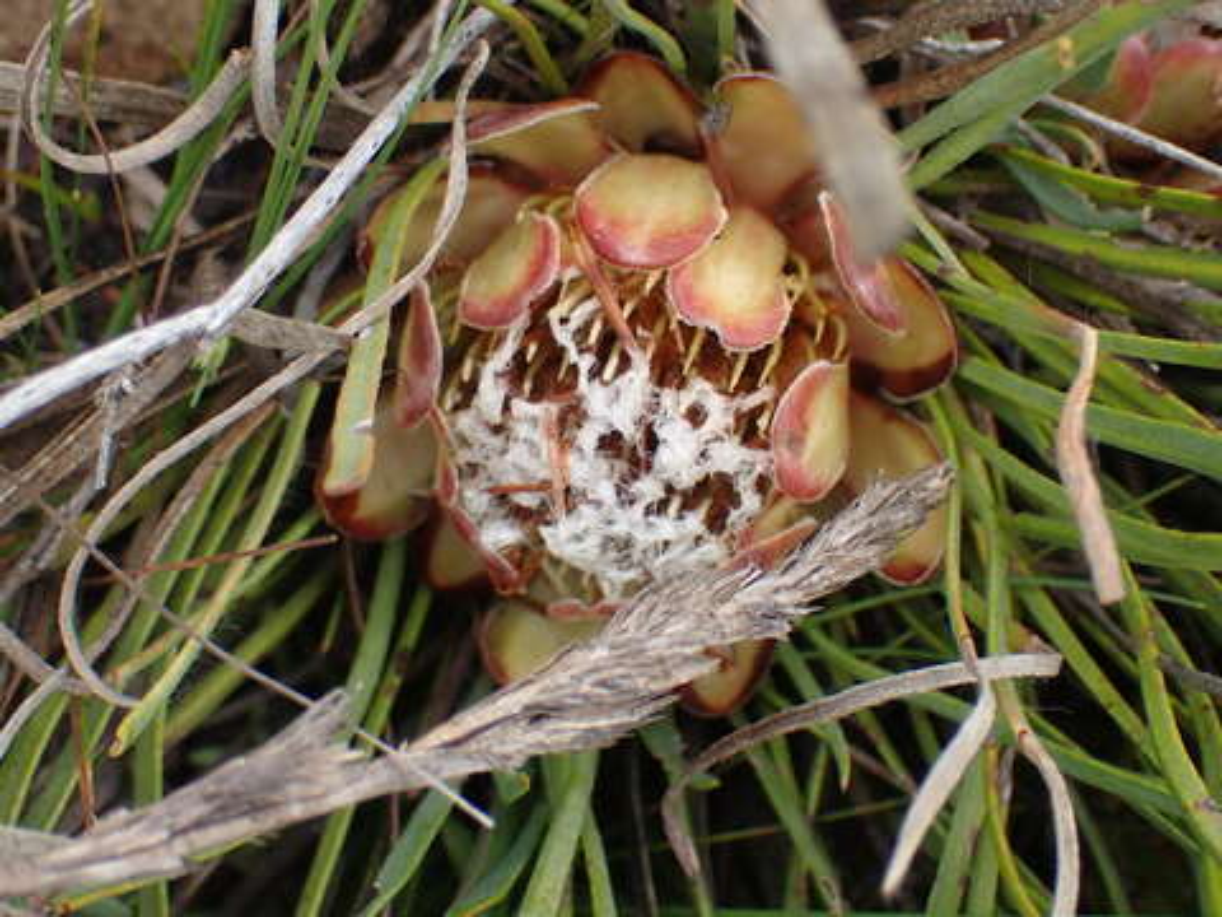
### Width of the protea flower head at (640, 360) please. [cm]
The protea flower head at (640, 360): about 5.8 centimetres.

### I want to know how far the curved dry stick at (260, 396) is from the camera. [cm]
Approximately 21.6 centimetres.

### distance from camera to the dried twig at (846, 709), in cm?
Roughly 20.5 centimetres from the viewpoint.

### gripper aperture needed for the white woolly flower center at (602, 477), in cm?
Best guess: 3.3 centimetres.

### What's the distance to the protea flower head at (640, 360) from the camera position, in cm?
22.4 centimetres from the camera.

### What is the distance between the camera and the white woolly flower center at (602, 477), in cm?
22.7 centimetres from the camera.

